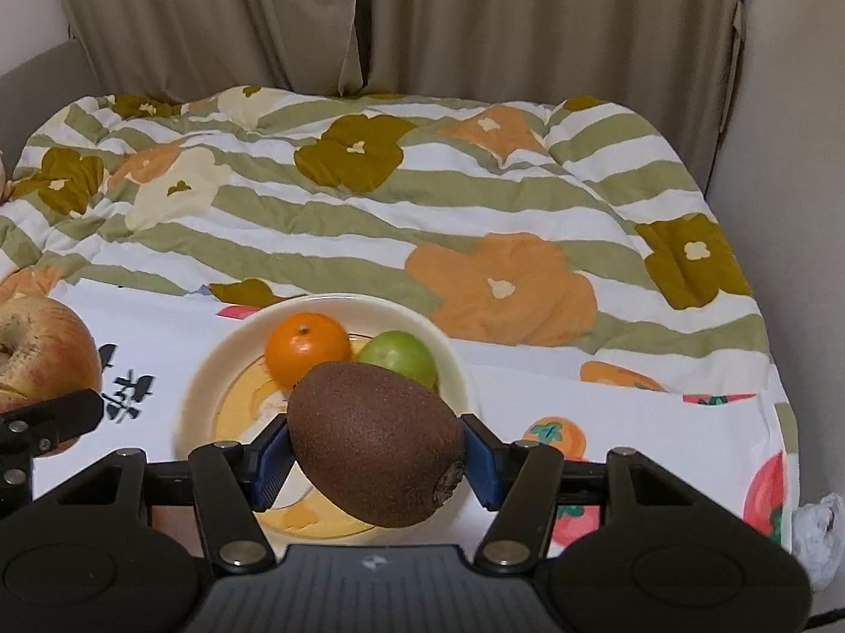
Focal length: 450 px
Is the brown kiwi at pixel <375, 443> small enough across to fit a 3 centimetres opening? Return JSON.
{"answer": false}
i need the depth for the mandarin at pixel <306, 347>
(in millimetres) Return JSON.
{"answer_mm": 291}
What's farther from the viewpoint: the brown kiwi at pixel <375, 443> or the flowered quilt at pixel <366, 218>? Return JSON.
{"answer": "flowered quilt"}
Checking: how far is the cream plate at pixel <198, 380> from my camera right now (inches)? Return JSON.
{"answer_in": 11.9}
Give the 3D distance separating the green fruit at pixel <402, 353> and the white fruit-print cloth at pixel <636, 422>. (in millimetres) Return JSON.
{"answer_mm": 184}
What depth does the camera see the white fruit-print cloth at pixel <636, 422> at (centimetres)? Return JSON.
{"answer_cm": 28.2}
